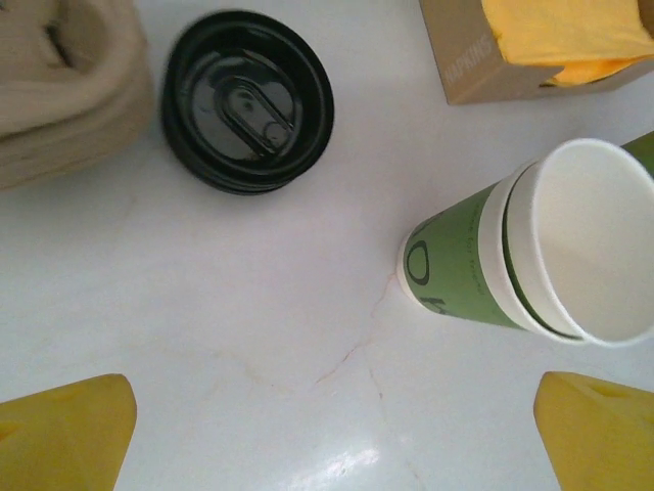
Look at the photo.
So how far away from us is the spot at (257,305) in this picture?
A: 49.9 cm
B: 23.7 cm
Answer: B: 23.7 cm
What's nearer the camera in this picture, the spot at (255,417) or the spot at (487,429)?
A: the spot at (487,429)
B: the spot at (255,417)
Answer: B: the spot at (255,417)
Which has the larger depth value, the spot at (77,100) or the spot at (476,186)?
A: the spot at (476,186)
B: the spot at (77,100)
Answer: A: the spot at (476,186)
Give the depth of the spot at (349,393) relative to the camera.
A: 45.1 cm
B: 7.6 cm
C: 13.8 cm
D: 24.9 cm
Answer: D: 24.9 cm
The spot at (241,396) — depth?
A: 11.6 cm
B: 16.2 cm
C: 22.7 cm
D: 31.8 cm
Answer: C: 22.7 cm
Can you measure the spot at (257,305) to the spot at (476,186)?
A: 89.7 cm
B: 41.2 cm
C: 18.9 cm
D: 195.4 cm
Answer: C: 18.9 cm
